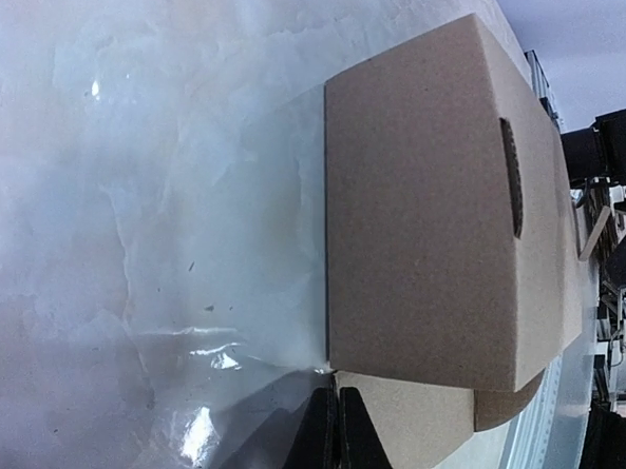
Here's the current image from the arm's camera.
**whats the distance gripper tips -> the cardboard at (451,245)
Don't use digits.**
Five centimetres.

